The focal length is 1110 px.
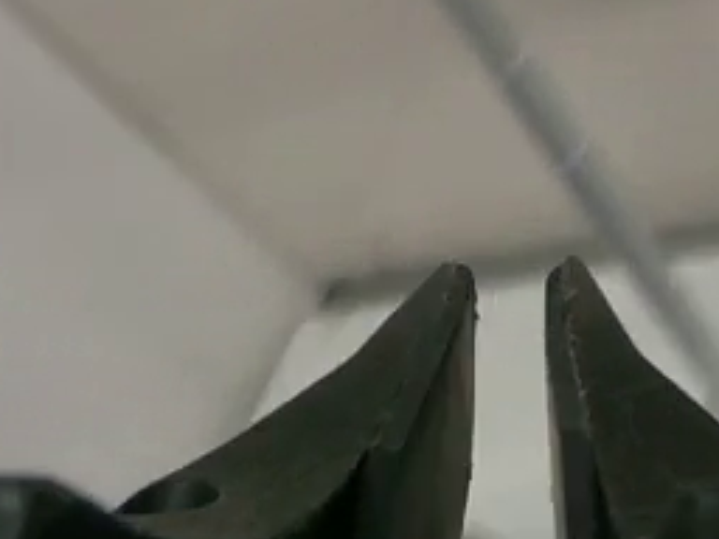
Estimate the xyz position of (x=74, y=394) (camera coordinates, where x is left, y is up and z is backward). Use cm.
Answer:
(23.4, -10.1, -100.1)

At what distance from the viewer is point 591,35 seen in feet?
2.463

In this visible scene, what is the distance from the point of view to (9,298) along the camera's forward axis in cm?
97.1

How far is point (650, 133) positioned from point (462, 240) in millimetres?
245

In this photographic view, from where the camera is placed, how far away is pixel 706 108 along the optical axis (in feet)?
2.490

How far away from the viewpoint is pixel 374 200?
3.298ft

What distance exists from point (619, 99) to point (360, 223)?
0.325 meters

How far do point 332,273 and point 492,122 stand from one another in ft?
1.038

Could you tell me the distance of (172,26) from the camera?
933 mm

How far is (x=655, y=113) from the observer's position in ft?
2.568

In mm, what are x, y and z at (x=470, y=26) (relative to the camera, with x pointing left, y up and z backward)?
(-51, 111, -501)

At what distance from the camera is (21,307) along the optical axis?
3.200ft

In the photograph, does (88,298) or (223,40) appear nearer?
(223,40)

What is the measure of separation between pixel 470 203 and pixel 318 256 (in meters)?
0.213

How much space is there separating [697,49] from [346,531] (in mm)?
710

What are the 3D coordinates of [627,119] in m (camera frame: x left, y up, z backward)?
(-0.198, 0.110, -0.799)

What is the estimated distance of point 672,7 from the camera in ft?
2.307

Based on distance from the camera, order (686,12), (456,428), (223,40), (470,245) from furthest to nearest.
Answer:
1. (470,245)
2. (223,40)
3. (686,12)
4. (456,428)

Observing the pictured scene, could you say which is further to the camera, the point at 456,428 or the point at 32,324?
the point at 32,324

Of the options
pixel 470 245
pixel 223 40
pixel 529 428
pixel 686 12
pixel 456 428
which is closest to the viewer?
pixel 456 428

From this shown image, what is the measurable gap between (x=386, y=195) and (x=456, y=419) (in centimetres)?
86.8

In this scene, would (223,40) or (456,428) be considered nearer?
(456,428)

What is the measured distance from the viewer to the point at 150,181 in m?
1.062
